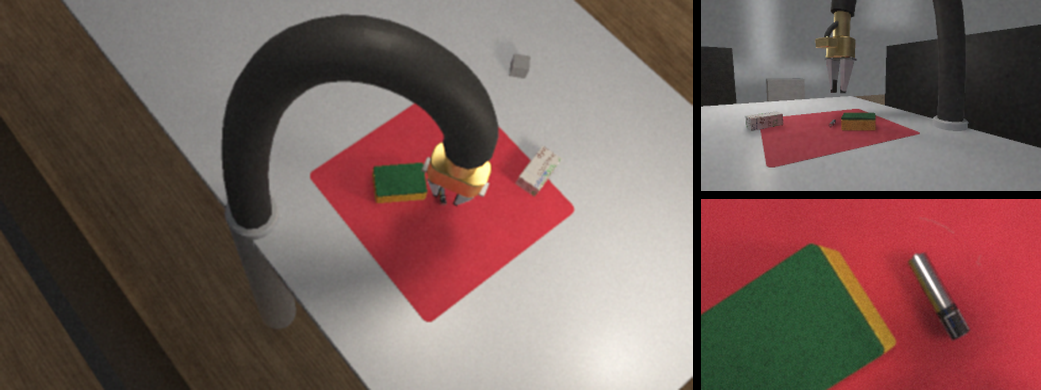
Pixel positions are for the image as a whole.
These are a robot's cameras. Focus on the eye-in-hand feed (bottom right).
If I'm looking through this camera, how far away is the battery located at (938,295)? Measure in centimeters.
Approximately 19.0 cm.
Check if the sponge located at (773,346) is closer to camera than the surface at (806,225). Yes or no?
yes
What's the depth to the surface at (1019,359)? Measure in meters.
Maybe 0.191 m.
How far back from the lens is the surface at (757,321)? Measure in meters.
Its depth is about 0.184 m.
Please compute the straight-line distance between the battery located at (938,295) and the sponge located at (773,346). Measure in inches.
Straight line: 3.0 in.
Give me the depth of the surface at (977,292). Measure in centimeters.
The camera is 19.5 cm from the surface at (977,292).
